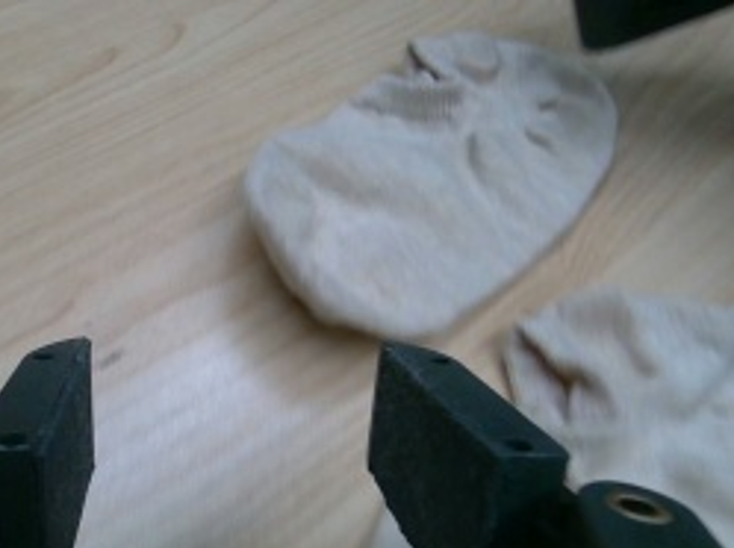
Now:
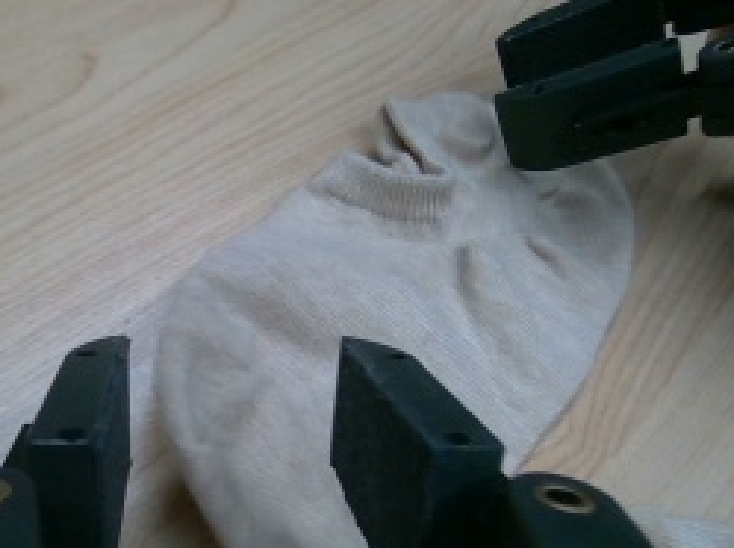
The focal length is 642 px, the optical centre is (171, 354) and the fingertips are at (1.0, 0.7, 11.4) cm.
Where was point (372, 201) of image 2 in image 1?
[400, 107]
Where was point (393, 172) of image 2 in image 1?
[415, 84]
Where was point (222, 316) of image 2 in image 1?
[286, 169]
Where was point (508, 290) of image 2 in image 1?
[507, 159]
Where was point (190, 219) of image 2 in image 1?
[256, 130]
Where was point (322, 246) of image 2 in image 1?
[362, 134]
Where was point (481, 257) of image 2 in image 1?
[487, 140]
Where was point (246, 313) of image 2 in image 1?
[304, 172]
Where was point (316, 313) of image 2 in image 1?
[358, 173]
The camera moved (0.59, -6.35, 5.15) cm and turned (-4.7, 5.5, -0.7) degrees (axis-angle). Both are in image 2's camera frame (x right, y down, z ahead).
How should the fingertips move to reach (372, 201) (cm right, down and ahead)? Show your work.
Same point in image 1: (400, 107)
Lens distortion: small
Corrected for the turn = (400, 107) rotated by (4.7, -5.5, 0.7) degrees = (343, 55)
Disparity in y = 55 − 201 = -146 px
Pixels from centre = 55 − 354 = -299 px
Depth = (focal length × move down − pixels from centre × move ahead) ÷ disparity = (642 × (-6.35) − (-299) × 5.15) ÷ (-146) = (-4076.7 − (-1539.85)) ÷ (-146) = -2536.85 ÷ (-146) = 17.4 cm
Right of the camera = (x − centre x) × depth ÷ focal length = (372 − 171) × 17.4 ÷ 642 = 5.4 cm
Down from the camera = (y − centre y) × depth ÷ focal length = (201 − 354) × 17.4 ÷ 642 = -4.1 cm
Offset = (right, down, depth) − fingertips = (5.4, -4.1, 17.4) − (1.0, 0.7, 11.4) = (4.4, -4.8, 6.0) cm
Between the fingers? no
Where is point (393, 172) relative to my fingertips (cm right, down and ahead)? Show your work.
Same point in image 1: (415, 84)
Lens distortion: small
Corrected for the turn = (415, 84) rotated by (4.7, -5.5, 0.7) degrees = (358, 32)
Disparity in y = 32 − 172 = -140 px
Pixels from centre = 32 − 354 = -322 px
Depth = (focal length × move down − pixels from centre × move ahead) ÷ disparity = (642 × (-6.35) − (-322) × 5.15) ÷ (-140) = (-4076.7 − (-1658.3)) ÷ (-140) = -2418.4 ÷ (-140) = 17.3 cm
Right of the camera = (x − centre x) × depth ÷ focal length = (393 − 171) × 17.3 ÷ 642 = 6.0 cm
Down from the camera = (y − centre y) × depth ÷ focal length = (172 − 354) × 17.3 ÷ 642 = -4.9 cm
Offset = (right, down, depth) − fingertips = (6.0, -4.9, 17.3) − (1.0, 0.7, 11.4) = (5.0, -5.6, 5.9) cm
Between the fingers? no
